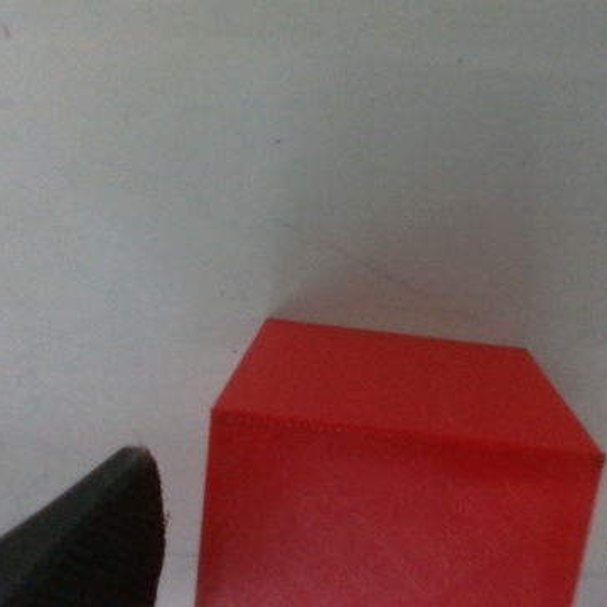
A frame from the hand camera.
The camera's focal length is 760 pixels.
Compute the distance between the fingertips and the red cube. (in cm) The fingertips are 1.9 centimeters from the red cube.
